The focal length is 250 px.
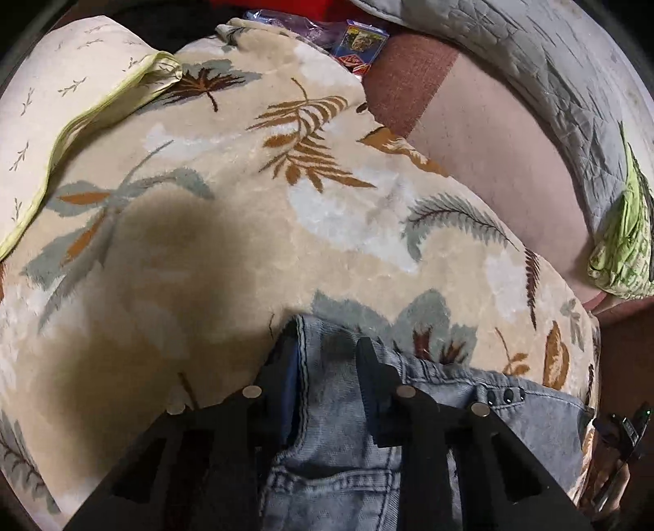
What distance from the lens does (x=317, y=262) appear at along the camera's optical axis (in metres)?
0.155

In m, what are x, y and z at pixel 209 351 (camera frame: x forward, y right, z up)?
(0.106, -0.055, -0.033)

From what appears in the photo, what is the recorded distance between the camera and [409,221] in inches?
7.94

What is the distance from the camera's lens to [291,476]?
86mm

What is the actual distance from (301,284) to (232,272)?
1.59 inches

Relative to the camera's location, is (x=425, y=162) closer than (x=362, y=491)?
No

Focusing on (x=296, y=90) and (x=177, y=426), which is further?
(x=296, y=90)

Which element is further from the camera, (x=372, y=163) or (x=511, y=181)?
(x=511, y=181)

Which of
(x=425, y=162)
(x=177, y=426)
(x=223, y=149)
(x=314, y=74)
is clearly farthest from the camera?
(x=425, y=162)

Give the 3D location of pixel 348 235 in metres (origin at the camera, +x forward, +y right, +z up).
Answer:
(0.172, 0.015, 0.032)

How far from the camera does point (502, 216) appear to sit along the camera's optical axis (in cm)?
32.7

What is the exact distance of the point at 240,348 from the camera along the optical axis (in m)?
0.117

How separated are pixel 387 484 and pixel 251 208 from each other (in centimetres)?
17.8

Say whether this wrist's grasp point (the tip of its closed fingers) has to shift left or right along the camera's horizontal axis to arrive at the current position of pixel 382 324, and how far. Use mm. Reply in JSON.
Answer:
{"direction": "right", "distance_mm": 36}

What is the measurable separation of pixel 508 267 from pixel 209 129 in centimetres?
34.6

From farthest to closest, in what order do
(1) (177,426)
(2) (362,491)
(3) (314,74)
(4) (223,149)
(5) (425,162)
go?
(5) (425,162) > (3) (314,74) > (4) (223,149) > (2) (362,491) > (1) (177,426)

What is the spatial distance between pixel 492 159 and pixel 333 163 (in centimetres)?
25.7

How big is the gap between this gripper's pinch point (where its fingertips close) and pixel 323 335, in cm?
0.6

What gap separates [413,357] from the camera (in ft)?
0.490

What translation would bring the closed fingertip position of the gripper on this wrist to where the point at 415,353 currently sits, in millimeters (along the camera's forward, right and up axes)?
(23, 59, -13)

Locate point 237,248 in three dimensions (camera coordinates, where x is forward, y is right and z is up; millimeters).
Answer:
(128, -47, 17)

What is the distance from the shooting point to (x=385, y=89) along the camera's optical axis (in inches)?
10.33

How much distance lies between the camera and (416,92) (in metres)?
0.249

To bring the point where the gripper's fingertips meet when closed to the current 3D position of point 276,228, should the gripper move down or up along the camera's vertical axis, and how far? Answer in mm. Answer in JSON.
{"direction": "up", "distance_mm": 66}

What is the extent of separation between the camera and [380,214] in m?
0.192

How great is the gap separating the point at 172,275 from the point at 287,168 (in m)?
0.117

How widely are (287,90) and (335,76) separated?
0.239ft
